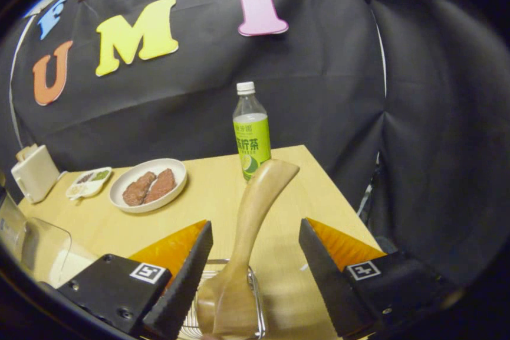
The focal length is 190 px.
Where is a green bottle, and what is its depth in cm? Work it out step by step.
Pixel: (249, 115)
Endpoints: (235, 132), (268, 128)
Span in the image = sqrt((268 - 235)**2 + (132 - 128)**2) = 33 px
Actual span ~ 5.7 cm
Depth = focal length * actual span / span in the image = 190 * 5.7 / 33 = 32.8 cm
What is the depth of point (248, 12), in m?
0.460
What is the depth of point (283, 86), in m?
0.576
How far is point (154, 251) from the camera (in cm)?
8.8
